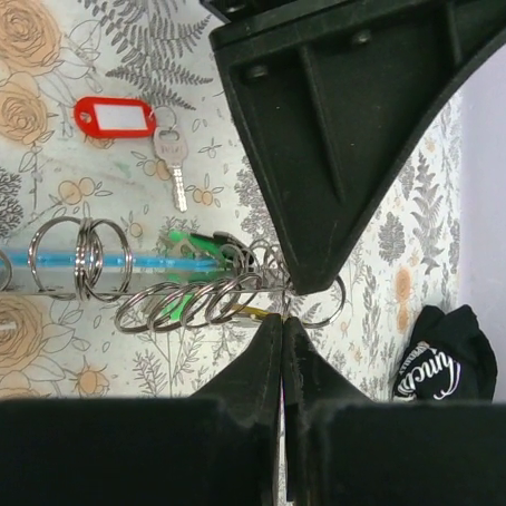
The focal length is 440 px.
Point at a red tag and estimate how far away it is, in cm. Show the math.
Pixel: (100, 116)
Opposite edges: (75, 117), (154, 117)
Apparent size = 154 - 75 = 79 px
True size ≈ 4.5 cm
Depth = focal length × true size / apparent size = 440 × 4.5 / 79 = 25.1 cm
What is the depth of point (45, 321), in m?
0.219
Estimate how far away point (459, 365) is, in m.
0.493
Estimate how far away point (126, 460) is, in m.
0.032
